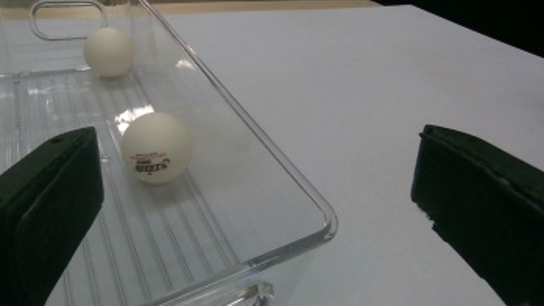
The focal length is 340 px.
The white ping-pong ball at column 158, row 138 has a width of 3.8 centimetres.
Measured from the camera, the white ping-pong ball at column 158, row 138 is 17.6 centimetres away.
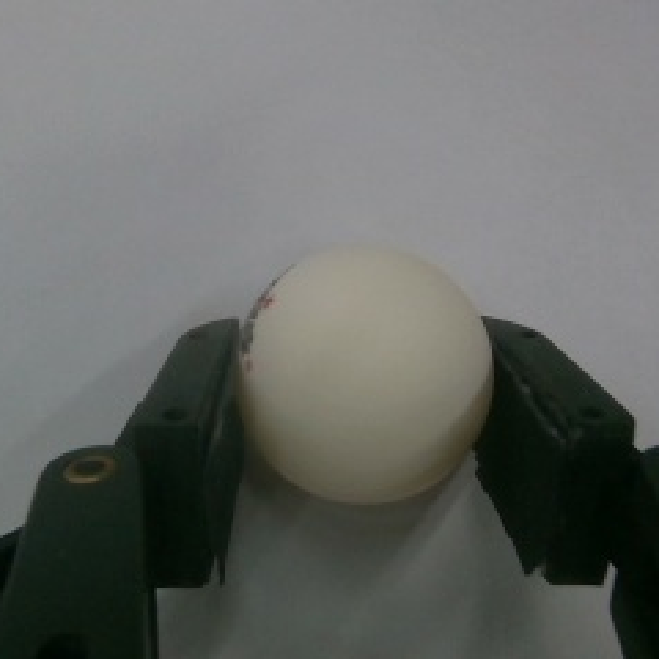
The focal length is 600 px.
The white ball has a width of 3.1 centimetres.
Measured from the camera, the white ball is 6.8 centimetres away.
